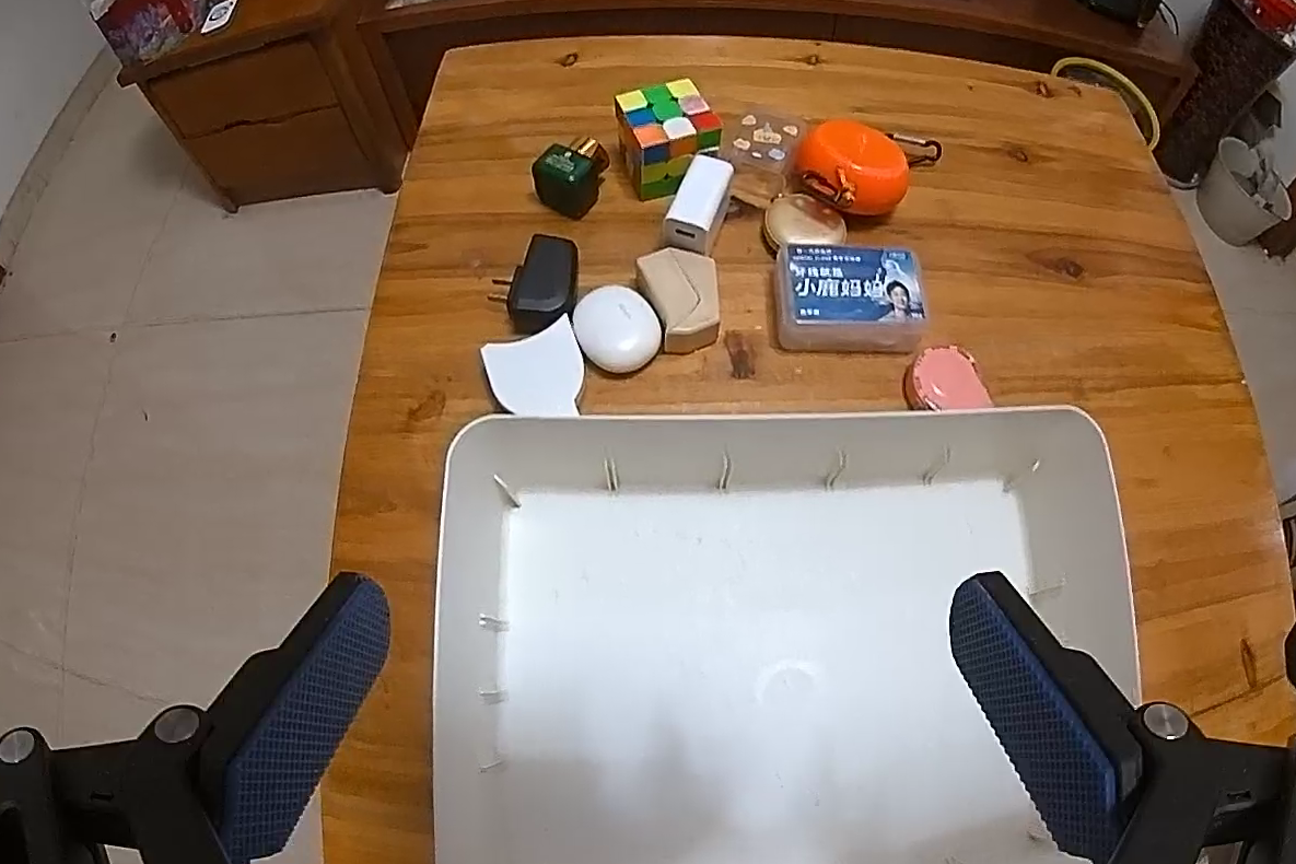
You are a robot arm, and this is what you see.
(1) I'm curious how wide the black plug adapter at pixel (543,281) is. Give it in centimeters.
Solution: 4.0 cm
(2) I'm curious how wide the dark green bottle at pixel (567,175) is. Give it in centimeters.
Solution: 4.4 cm
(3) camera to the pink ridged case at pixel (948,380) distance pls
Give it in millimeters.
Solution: 364 mm
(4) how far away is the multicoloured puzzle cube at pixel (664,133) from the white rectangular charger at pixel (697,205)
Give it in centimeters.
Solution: 5.5 cm
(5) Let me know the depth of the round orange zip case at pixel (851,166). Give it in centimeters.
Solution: 38.8 cm
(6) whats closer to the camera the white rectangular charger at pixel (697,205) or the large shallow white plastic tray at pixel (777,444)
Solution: the large shallow white plastic tray
